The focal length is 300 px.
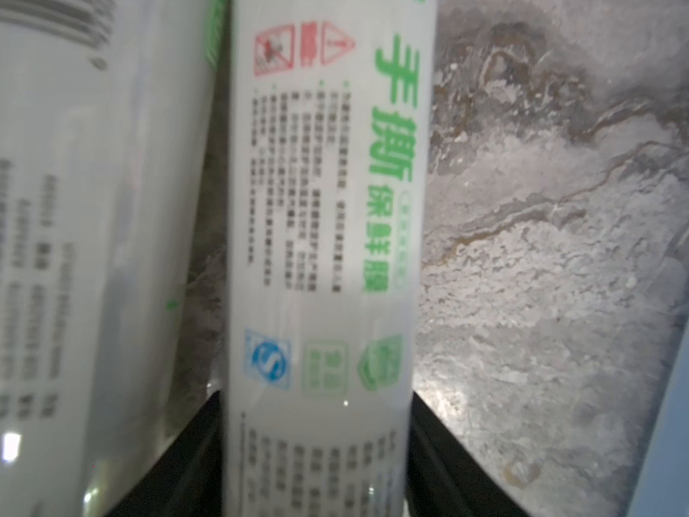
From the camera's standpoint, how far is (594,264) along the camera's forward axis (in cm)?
11.7

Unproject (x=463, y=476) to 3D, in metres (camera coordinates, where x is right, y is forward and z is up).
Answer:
(0.026, 0.072, -0.045)

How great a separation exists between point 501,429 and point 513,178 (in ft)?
0.282

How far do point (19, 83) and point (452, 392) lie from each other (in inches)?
5.48

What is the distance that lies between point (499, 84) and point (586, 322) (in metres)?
0.086

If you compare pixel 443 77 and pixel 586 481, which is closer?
pixel 443 77

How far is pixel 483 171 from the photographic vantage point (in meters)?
0.107

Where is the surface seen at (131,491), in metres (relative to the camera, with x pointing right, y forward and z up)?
(-0.045, 0.060, -0.046)

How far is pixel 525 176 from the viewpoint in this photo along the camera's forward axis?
0.358 ft

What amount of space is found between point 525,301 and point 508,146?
5.2 centimetres

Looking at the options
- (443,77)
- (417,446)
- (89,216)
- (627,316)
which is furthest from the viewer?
(627,316)

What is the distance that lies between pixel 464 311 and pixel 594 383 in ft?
0.188

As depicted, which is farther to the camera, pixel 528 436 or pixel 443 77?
pixel 528 436

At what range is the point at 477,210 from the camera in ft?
0.355

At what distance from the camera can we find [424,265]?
10.8 cm

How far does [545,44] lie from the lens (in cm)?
10.5

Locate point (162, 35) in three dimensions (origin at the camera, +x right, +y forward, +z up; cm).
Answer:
(-3.7, 5.5, 4.2)

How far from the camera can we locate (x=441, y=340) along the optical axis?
0.368ft

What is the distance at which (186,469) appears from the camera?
0.068m

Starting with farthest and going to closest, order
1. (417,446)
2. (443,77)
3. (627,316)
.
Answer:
(627,316) > (443,77) > (417,446)

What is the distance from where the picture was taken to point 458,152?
0.105 metres
